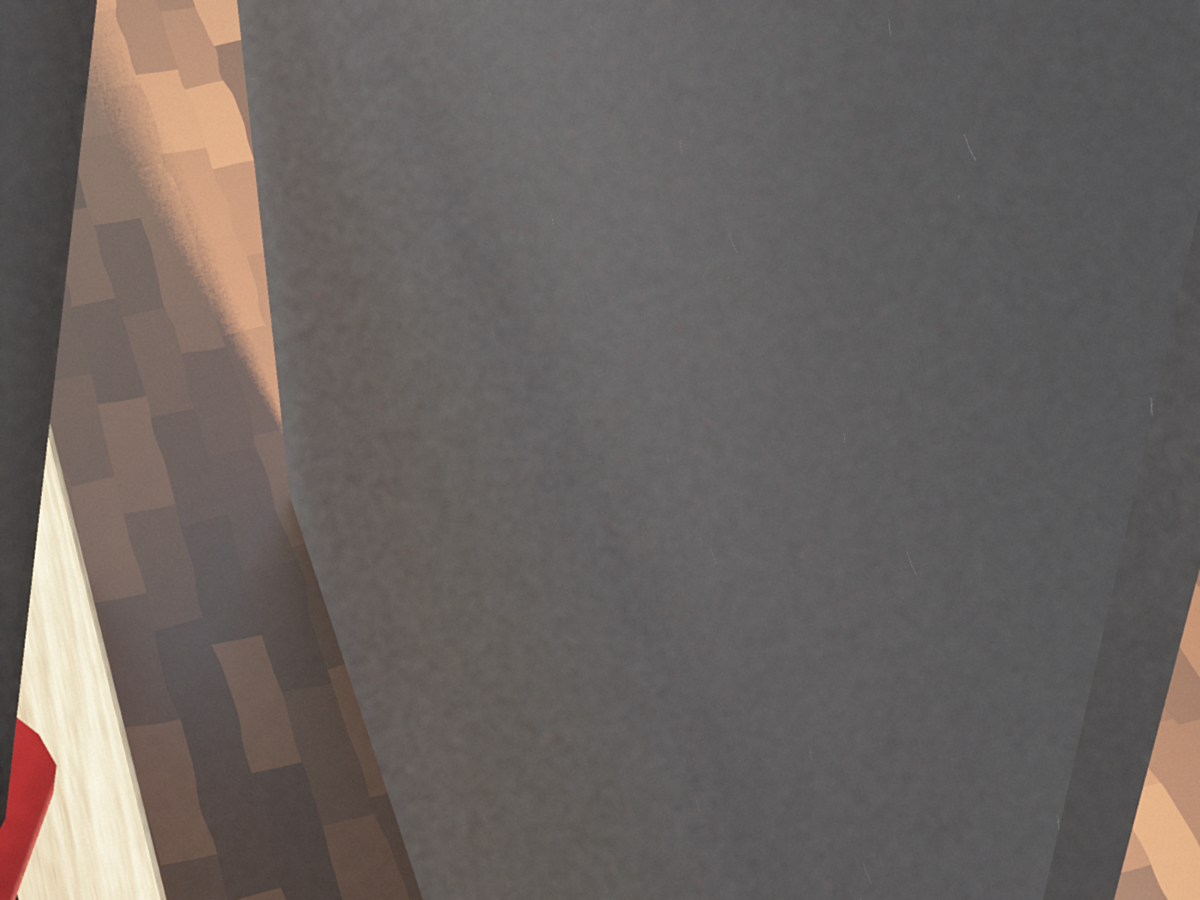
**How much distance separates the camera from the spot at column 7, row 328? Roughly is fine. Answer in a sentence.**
The depth is 50 centimetres.

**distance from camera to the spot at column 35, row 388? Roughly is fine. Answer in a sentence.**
I'd estimate 52 centimetres.

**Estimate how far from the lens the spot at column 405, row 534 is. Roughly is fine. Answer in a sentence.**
The depth is 146 centimetres.

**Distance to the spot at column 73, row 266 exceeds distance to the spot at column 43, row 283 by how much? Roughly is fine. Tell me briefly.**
Something like 170 centimetres.

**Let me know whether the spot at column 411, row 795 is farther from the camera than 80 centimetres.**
Yes

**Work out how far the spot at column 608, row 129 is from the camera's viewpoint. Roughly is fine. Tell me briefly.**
About 84 centimetres.

